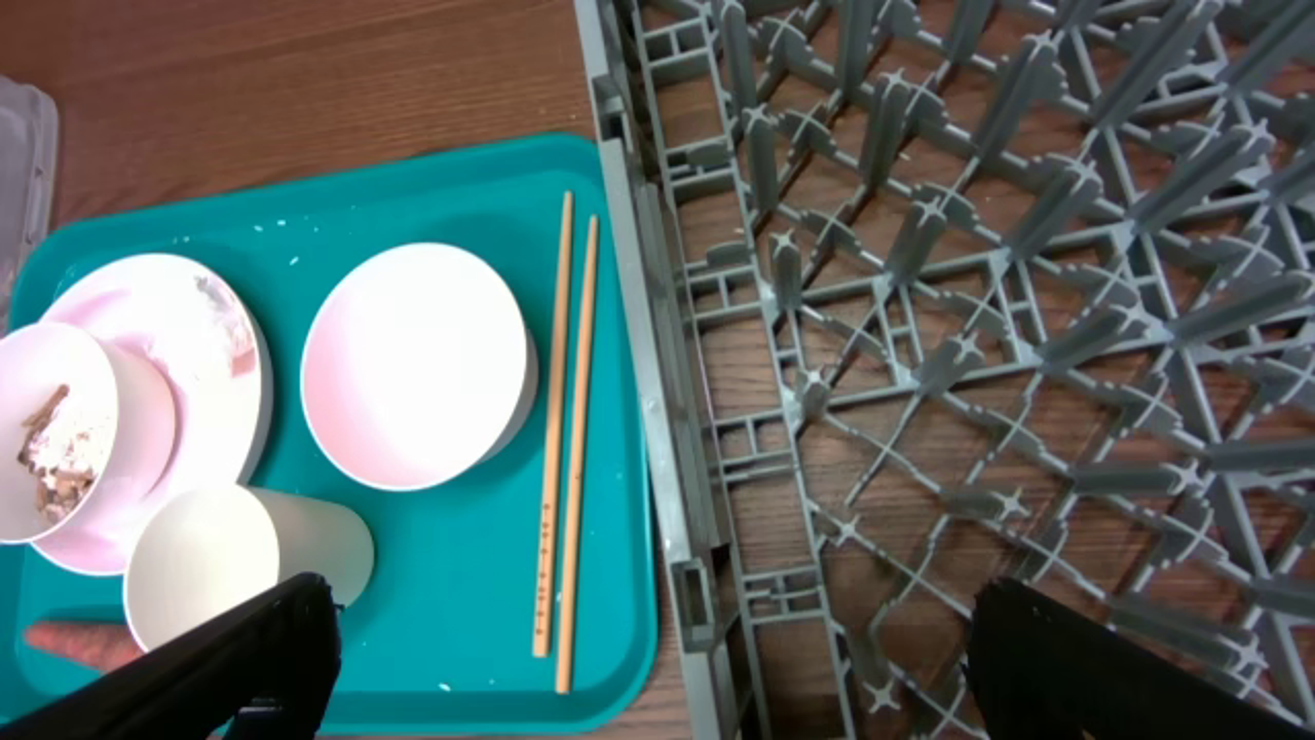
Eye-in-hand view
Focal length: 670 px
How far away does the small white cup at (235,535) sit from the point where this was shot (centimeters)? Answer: 28.4 centimeters
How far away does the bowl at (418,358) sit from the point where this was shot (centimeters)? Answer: 35.9 centimeters
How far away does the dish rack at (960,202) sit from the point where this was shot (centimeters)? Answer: 29.2 centimeters
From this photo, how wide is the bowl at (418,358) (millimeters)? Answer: 117 millimeters
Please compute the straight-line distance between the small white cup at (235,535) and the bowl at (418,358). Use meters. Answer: 0.120 meters
